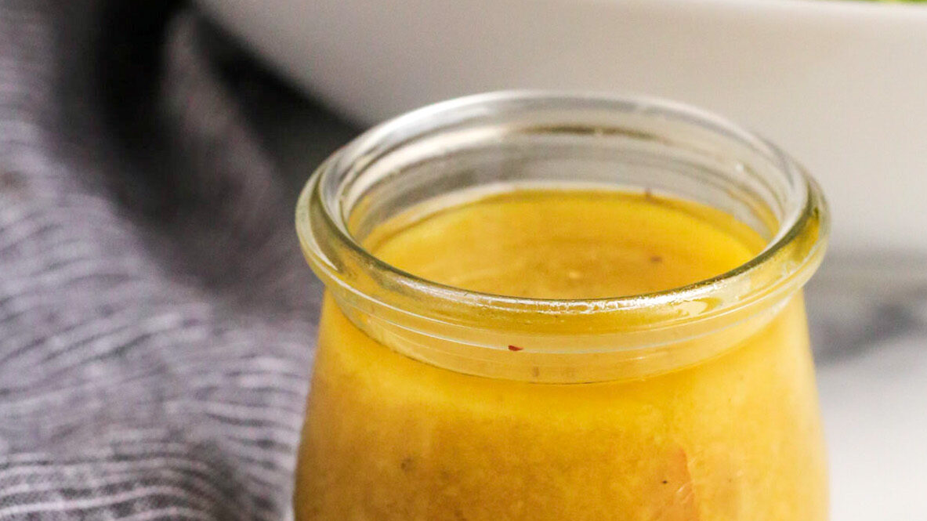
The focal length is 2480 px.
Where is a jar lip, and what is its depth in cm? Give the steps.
Position in the image: (528, 308)
Edge pixels: (298, 214), (824, 218)
Apparent span = sqrt((824 - 298)^2 + (218 - 214)^2) = 526 px
Physical span: about 6.5 cm
Depth = focal length * physical span / apparent span = 2480 * 6.5 / 526 = 30.6 cm
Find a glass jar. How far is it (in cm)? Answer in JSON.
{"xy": [559, 461], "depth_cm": 29.3}
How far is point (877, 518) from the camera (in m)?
0.361
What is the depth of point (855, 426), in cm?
37.9
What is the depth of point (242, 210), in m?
0.420
